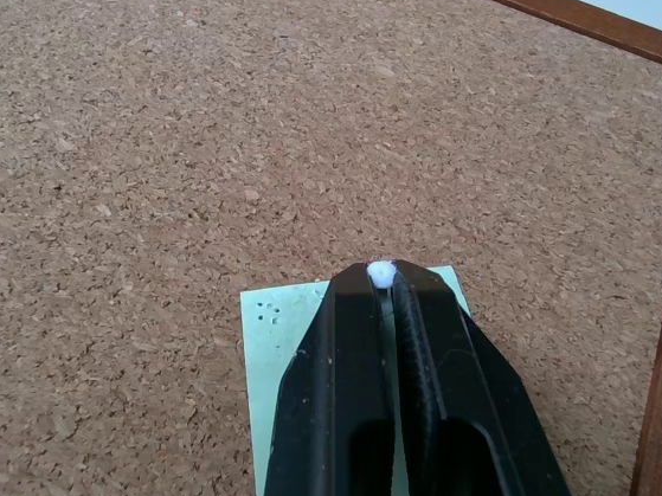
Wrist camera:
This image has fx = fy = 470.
Operator: From the camera's point of view, which is nearer: the white pushpin at [379, 271] or the spot at pixel [627, 95]? Tell me briefly.
Robot: That's the white pushpin at [379, 271].
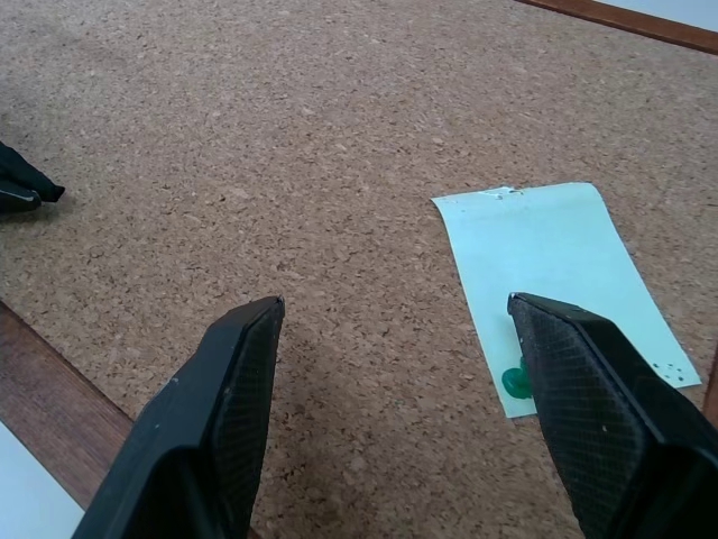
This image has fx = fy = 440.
Operator: From the camera's point of view, which is nearer: the spot at pixel [561, 383] or the spot at pixel [448, 377]? Tell me briefly.
Robot: That's the spot at pixel [561, 383].
